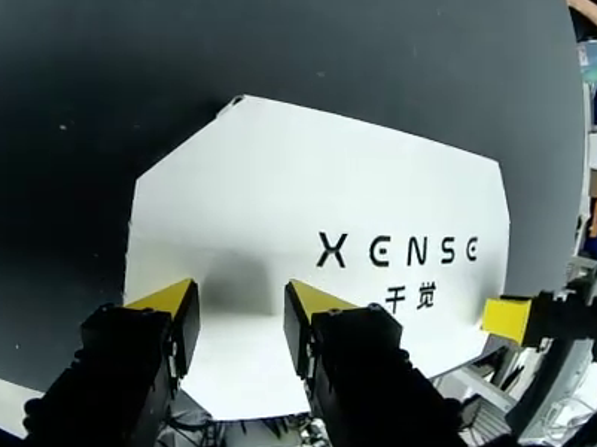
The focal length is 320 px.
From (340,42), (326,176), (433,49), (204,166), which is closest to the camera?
(204,166)

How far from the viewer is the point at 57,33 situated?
10.7cm

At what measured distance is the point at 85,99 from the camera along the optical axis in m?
0.124

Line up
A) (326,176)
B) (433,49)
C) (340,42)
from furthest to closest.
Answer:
(433,49) → (340,42) → (326,176)

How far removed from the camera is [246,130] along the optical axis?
119 mm

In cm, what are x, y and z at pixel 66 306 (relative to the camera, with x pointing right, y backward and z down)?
(-12.9, -14.1, 5.5)

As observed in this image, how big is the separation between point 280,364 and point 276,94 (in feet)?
0.453

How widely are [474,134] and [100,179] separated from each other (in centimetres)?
27.8

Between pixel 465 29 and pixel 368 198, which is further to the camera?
pixel 465 29

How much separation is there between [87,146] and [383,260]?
0.159m

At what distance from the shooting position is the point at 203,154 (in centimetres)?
11.0

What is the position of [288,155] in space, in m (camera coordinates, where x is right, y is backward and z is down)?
(-0.004, -0.127, -0.028)

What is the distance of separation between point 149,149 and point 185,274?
73 millimetres

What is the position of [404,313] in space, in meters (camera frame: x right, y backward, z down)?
(0.057, -0.159, 0.049)

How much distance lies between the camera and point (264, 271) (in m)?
0.123

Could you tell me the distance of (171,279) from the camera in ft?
0.359

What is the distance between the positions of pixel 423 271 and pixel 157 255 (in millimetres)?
132

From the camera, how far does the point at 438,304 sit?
17.1 centimetres

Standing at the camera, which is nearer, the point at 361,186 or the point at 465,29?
the point at 361,186

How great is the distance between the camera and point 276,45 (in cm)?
15.7

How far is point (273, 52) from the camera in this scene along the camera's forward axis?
0.157m

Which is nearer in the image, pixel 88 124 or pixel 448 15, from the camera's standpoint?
pixel 88 124

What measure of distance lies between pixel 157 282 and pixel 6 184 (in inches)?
4.34
